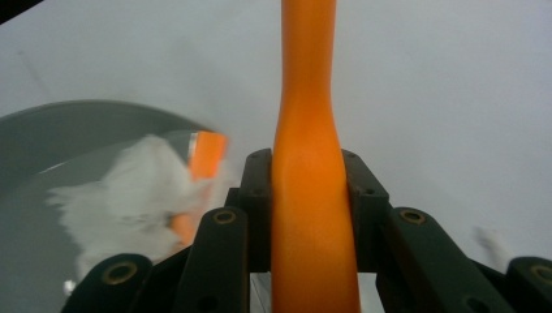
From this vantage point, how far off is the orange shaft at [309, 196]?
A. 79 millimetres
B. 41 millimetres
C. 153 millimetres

A.

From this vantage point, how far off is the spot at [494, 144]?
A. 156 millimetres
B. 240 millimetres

A.

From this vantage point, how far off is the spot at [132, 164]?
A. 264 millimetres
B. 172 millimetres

B.

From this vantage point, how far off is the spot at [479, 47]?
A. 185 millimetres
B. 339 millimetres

A.

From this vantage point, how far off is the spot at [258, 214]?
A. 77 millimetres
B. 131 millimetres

A.

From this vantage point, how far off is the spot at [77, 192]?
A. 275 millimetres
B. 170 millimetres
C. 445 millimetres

B.

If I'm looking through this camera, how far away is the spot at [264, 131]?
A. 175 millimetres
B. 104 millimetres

A.

